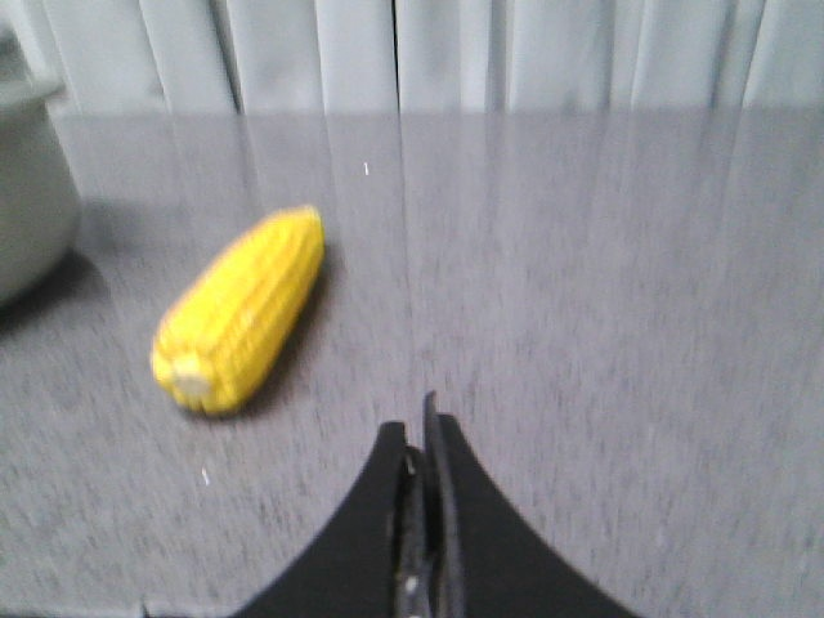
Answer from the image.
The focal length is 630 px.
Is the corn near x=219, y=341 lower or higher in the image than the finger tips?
higher
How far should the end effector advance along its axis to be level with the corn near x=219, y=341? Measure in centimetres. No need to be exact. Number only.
15
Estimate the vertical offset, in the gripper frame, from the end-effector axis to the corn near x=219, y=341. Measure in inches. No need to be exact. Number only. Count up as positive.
-2
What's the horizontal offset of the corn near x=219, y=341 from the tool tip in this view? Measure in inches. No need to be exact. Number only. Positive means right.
-3
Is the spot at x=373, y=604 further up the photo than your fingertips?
no
